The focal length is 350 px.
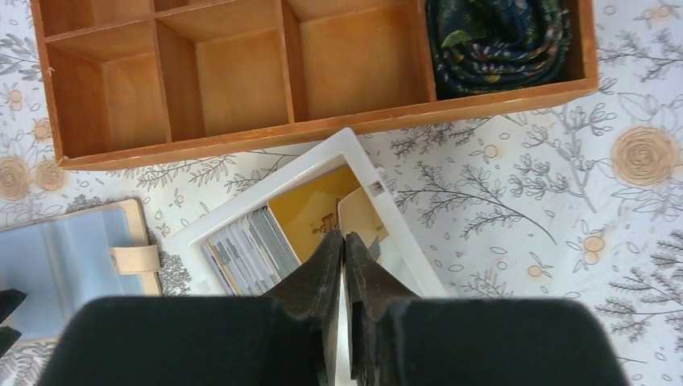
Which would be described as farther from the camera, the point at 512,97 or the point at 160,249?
the point at 160,249

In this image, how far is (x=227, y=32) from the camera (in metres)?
0.253

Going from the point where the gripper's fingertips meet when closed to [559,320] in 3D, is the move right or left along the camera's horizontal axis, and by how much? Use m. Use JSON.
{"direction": "right", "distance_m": 0.021}

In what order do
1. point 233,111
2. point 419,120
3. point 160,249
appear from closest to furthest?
point 419,120 < point 233,111 < point 160,249

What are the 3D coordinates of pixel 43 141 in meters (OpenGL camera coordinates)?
(-0.258, 0.047, -0.295)

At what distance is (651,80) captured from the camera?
0.738 feet

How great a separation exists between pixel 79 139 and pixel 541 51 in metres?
0.304

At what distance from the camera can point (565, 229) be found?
238 mm

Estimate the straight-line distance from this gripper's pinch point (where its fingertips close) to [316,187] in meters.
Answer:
0.066

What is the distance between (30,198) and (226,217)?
237 millimetres

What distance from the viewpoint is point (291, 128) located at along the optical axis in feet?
0.696

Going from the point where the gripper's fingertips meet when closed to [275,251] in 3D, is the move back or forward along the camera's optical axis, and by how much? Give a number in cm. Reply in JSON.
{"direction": "forward", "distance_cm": 4.2}

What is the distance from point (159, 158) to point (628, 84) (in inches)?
12.82

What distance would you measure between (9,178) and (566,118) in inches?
17.76

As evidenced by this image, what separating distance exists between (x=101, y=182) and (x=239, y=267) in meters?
0.181

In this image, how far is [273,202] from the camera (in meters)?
0.186

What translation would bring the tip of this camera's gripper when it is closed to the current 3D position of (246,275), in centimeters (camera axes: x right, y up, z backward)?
(-5.4, -2.6, -4.5)

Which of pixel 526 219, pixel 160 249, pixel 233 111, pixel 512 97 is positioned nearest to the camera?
pixel 512 97

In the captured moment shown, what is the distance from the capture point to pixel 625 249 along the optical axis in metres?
0.234

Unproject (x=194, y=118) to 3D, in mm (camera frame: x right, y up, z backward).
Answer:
(-111, 58, -255)

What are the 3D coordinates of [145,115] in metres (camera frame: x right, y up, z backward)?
(-0.159, 0.065, -0.275)

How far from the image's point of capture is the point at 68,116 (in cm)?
24.4

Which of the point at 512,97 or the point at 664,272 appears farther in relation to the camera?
the point at 664,272

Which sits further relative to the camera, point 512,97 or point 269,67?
point 269,67

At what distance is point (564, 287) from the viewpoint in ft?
0.790

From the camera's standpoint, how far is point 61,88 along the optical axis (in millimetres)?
242

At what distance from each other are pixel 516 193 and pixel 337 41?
16.7cm
